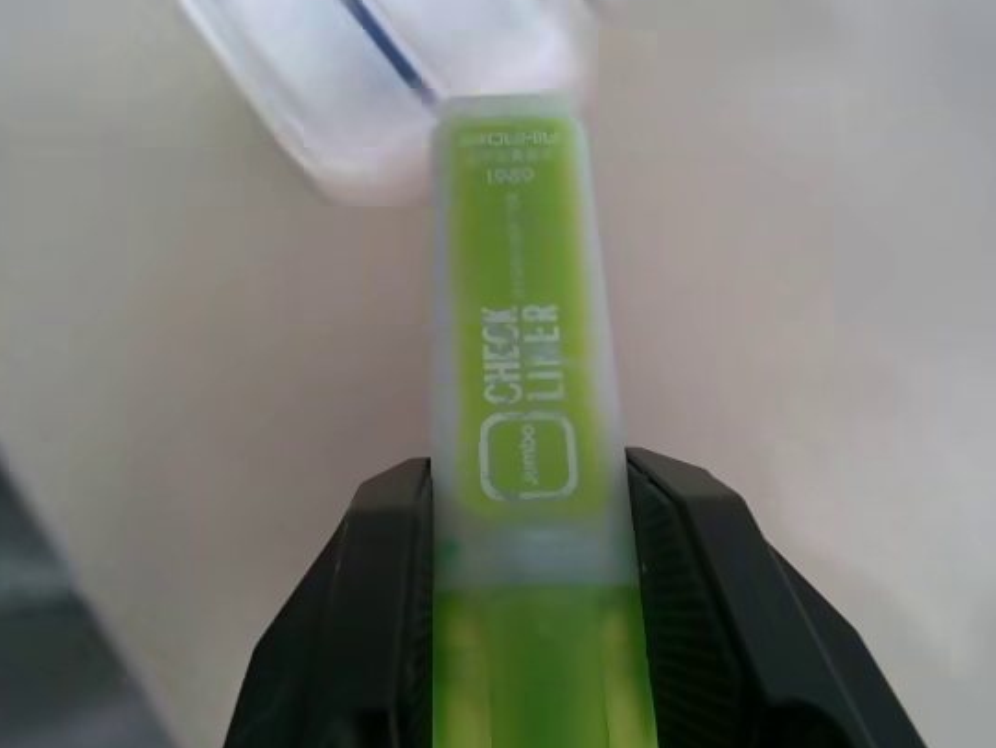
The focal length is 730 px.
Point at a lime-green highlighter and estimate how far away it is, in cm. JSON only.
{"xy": [544, 726], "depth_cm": 7.7}
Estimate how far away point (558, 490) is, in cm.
8.6
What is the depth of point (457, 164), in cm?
10.7
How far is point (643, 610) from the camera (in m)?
0.08
